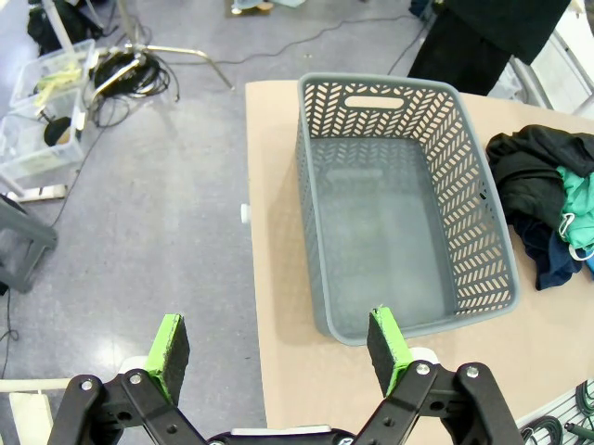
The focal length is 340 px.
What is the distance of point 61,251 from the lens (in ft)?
3.994

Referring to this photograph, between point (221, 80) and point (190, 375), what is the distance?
1.387 metres

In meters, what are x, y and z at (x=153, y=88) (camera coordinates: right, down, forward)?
(-0.746, -0.703, 1.546)

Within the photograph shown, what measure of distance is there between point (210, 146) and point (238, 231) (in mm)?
431

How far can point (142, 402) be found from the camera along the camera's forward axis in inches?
3.05

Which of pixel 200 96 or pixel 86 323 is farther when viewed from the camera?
pixel 200 96

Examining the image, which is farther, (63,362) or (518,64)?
(518,64)

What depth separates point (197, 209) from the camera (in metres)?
1.336

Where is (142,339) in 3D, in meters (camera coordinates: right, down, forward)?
(-0.587, 0.445, 1.134)

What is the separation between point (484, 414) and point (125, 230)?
4.694 ft

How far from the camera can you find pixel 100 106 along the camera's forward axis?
4.892 ft

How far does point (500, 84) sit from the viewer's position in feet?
5.912

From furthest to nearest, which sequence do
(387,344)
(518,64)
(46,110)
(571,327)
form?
(518,64), (46,110), (571,327), (387,344)

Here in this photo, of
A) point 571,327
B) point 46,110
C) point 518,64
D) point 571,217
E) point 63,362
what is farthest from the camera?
point 518,64

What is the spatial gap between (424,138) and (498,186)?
0.140m

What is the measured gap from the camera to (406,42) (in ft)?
6.162

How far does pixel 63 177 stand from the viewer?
4.393 feet

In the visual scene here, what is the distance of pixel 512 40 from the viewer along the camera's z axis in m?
0.572

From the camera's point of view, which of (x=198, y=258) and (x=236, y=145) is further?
(x=236, y=145)

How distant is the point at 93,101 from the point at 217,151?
784 millimetres

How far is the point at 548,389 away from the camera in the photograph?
1.285ft

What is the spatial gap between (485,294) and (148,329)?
1.166 meters

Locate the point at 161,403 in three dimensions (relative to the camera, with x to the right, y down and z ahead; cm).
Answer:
(-3.7, 5.0, 7.8)
